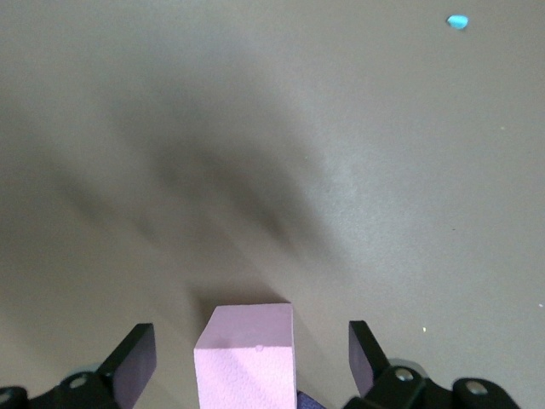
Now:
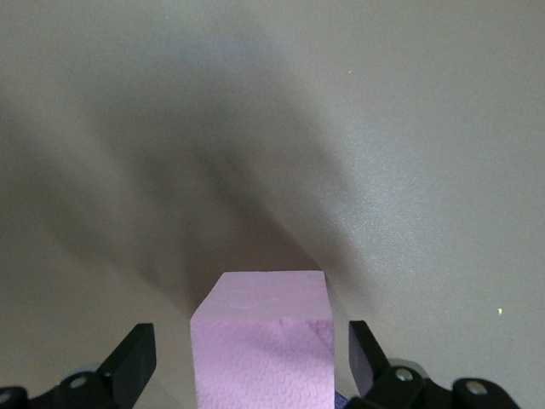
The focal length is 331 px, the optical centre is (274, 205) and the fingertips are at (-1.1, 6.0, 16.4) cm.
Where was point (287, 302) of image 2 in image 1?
[262, 333]
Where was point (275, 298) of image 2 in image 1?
[254, 329]
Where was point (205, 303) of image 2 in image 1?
[204, 334]
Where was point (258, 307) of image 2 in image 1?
[241, 337]
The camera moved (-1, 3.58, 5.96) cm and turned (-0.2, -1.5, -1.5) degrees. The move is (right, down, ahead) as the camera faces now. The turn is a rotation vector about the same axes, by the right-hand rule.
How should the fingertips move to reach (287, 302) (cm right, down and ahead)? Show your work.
Same point in image 1: (262, 333)
Lens distortion: small
With the camera's turn undone = (262, 333) rotated by (0.2, 1.5, 1.5) degrees = (267, 331)
Disparity in y = 331 − 302 = 29 px
Pixels from centre = 331 − 205 = 126 px
Depth = (focal length × move down − pixels from centre × move ahead) / disparity = (331 × 3.58 − 126 × 5.96) / 29 = (1184.98 − 750.96) / 29 = 434.02 / 29 = 15.0 cm
Right of the camera = (x − centre x) × depth / focal length = (287 − 274) × 15.0 / 331 = 0.6 cm
Down from the camera = (y − centre y) × depth / focal length = (302 − 205) × 15.0 / 331 = 4.4 cm
From the fingertips = (right, down, depth) − fingertips = (0.6, 4.4, 15.0) − (-1.1, 6.0, 16.4) = (1.7, -1.6, -1.4) cm
Between the fingers? maybe
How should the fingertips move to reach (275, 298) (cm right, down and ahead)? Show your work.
Same point in image 1: (254, 329)
Lens distortion: small
With the camera's turn undone = (254, 329) rotated by (0.2, 1.5, 1.5) degrees = (259, 327)
Disparity in y = 327 − 298 = 29 px
Pixels from centre = 327 − 205 = 122 px
Depth = (focal length × move down − pixels from centre × move ahead) / disparity = (331 × 3.58 − 122 × 5.96) / 29 = (1184.98 − 727.12) / 29 = 457.86 / 29 = 15.8 cm
Right of the camera = (x − centre x) × depth / focal length = (275 − 274) × 15.8 / 331 = 0.0 cm
Down from the camera = (y − centre y) × depth / focal length = (298 − 205) × 15.8 / 331 = 4.4 cm
From the fingertips = (right, down, depth) − fingertips = (0.0, 4.4, 15.8) − (-1.1, 6.0, 16.4) = (1.1, -1.6, -0.6) cm
Between the fingers? maybe
